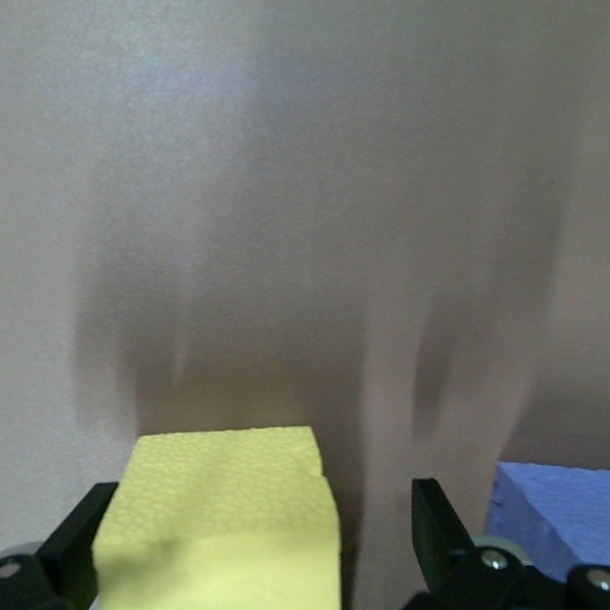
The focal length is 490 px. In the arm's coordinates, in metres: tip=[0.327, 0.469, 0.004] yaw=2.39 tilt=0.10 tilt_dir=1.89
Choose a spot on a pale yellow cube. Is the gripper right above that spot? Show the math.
Pale yellow cube: pixel (223, 516)
Going straight down, the gripper lands at: (267, 486)
Offset right in the picture ≈ -0.012 m
Offset up in the picture ≈ 0.015 m, ignoring height (the point only appears below the landing spot because of the viewpoint)
Picture right, in the arm's axes = (cos(yaw), sin(yaw)) = (cos(2.39), sin(2.39)) = (-0.731, 0.683)
Picture up, in the arm's axes = (-sin(yaw), cos(yaw)) = (-0.683, -0.731)
Move = offset right × picture right + offset up × picture up = -0.012 × (-0.731, 0.683) + 0.015 × (-0.683, -0.731) = (-0.001, -0.019) m
Target = tip + move = (0.327, 0.469) + (-0.001, -0.019) = (0.326, 0.450) m
Length of the move = √((-0.001)² + (-0.019)²) = 0.019 m
Lined up (within 0.02 m)? 0.019 < 0.02, so yes
